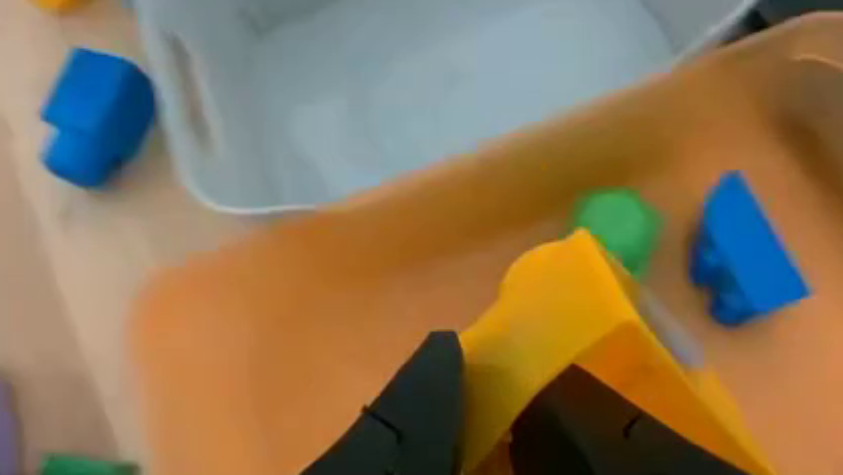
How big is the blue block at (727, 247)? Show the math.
Physical size ≈ 4.0 cm
Endpoints: (703, 206), (766, 312)
Apparent size = √((766 - 703)² + (312 - 206)²) = 123 px
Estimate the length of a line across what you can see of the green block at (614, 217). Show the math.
Physical size ≈ 2.9 cm
Endpoints: (588, 196), (654, 250)
Apparent size = √((654 - 588)² + (250 - 196)²) = 85 px
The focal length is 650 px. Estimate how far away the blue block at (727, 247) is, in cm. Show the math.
Distance = focal length × physical size / apparent size = 650 × 4.0 / 123 = 21.1 cm
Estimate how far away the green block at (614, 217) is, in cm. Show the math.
Distance = focal length × physical size / apparent size = 650 × 2.9 / 85 = 22.2 cm
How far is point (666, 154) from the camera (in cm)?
25.7
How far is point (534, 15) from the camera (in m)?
0.29
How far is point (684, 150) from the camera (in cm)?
25.7
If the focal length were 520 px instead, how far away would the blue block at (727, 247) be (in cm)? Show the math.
Distance = focal length × physical size / apparent size = 520 × 4.0 / 123 = 16.9 cm
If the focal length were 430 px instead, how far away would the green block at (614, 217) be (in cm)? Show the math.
Distance = focal length × physical size / apparent size = 430 × 2.9 / 85 = 14.7 cm
